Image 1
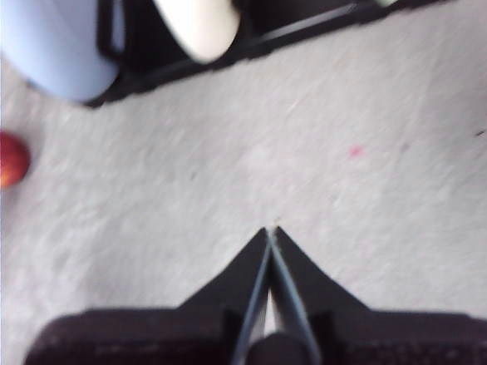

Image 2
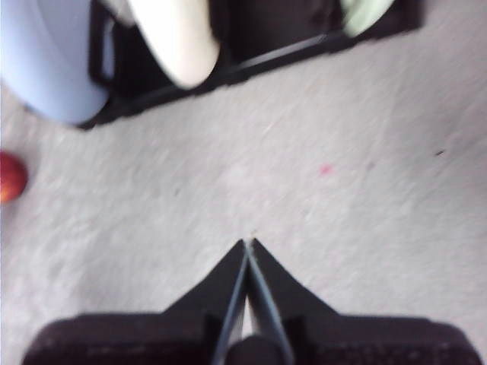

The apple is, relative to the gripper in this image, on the left.
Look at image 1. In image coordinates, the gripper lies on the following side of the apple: right.
